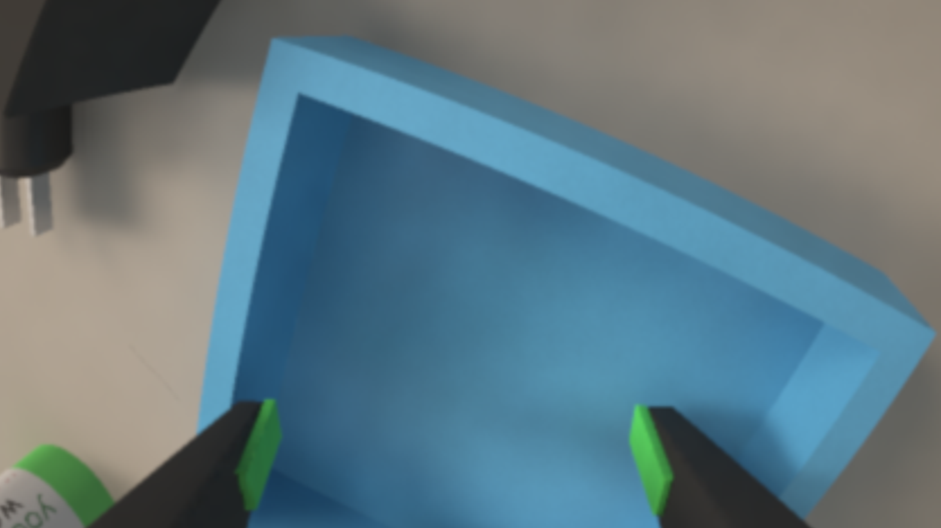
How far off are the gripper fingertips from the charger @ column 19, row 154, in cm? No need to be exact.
The gap is 11 centimeters.
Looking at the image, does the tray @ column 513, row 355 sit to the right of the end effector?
yep
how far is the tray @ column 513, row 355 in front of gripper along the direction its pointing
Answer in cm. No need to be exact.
Something like 1 centimeter.
